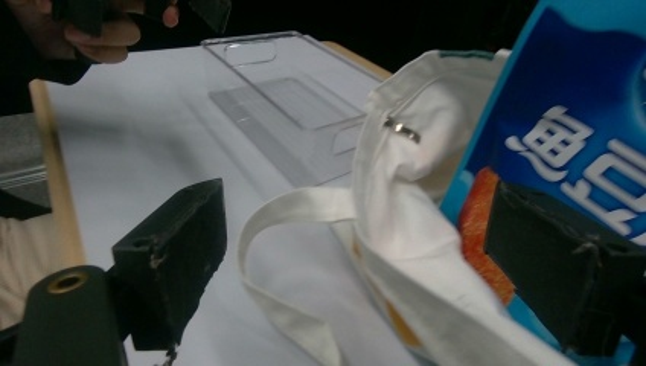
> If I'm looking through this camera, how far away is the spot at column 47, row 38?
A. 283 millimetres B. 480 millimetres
A. 283 millimetres
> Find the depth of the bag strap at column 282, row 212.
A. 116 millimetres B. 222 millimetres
B. 222 millimetres
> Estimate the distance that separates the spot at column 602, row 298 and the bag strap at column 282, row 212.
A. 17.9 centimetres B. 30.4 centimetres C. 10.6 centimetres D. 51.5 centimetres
A. 17.9 centimetres
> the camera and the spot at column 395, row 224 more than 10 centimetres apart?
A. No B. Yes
B. Yes
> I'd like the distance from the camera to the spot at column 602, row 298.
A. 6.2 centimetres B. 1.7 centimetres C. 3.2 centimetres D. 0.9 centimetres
A. 6.2 centimetres
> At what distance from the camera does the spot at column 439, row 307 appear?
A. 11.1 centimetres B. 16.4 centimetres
B. 16.4 centimetres
